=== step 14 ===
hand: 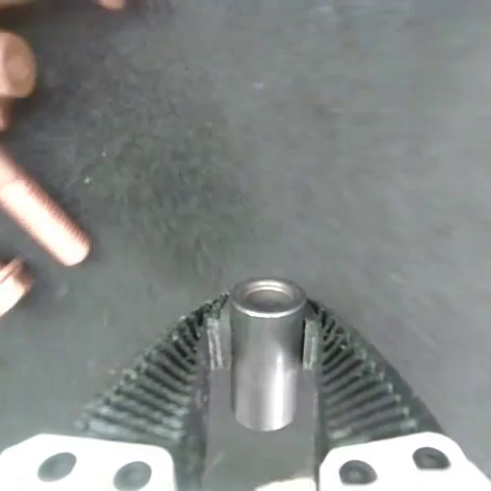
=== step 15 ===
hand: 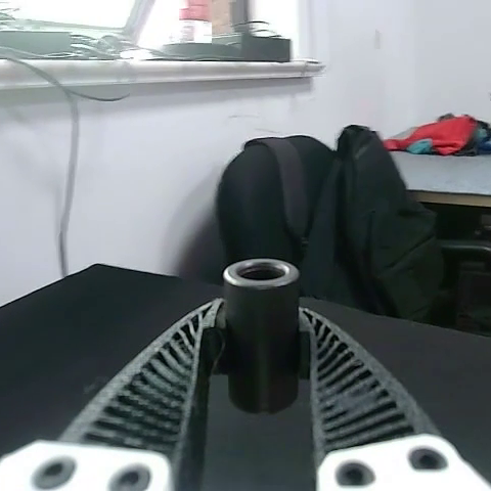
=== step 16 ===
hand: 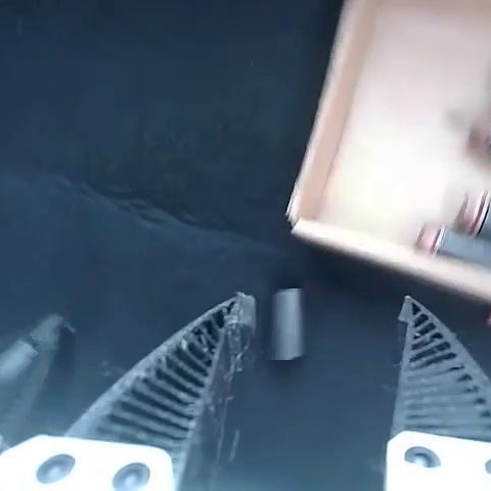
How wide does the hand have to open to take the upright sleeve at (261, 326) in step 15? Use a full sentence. The width across the upright sleeve at (261, 326) in step 15 works out to 2.0cm.
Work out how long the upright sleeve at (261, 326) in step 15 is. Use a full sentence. The object referred to as the upright sleeve at (261, 326) in step 15 is roughly 4.1cm long.
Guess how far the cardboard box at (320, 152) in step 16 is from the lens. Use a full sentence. The cardboard box at (320, 152) in step 16 sits 24.1cm from the camera.
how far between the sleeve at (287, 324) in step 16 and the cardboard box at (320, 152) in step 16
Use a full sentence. The straight-line distance between the sleeve at (287, 324) in step 16 and the cardboard box at (320, 152) in step 16 is 9.2cm.
